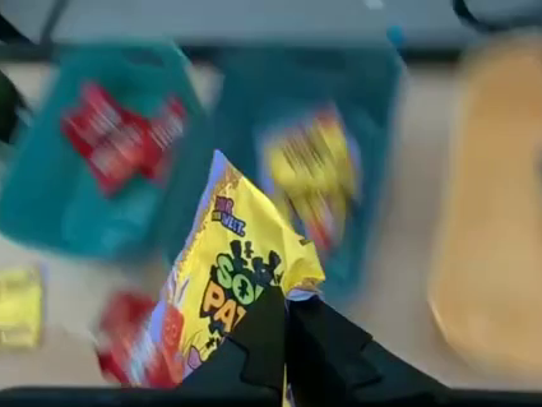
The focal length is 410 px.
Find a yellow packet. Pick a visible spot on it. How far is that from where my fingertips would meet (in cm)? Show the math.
Where the fingertips would meet: at (285, 298), depth ≈ 10.9 cm
Yellow packet: at (12, 309), depth ≈ 41.5 cm
Ahead = object depth - fingertip depth = 41.5 - 10.9 = 30.6 cm
Right of the fingertips ≈ -24.6 cm
Down from the fingertips ≈ 6.4 cm
Straight-line distance = √(ahead² + right² + down²) = √(30.6² + (-24.6)² + 6.4²) = 39.8 cm
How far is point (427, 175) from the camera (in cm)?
33.8
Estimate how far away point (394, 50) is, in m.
0.292
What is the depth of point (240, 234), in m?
0.131
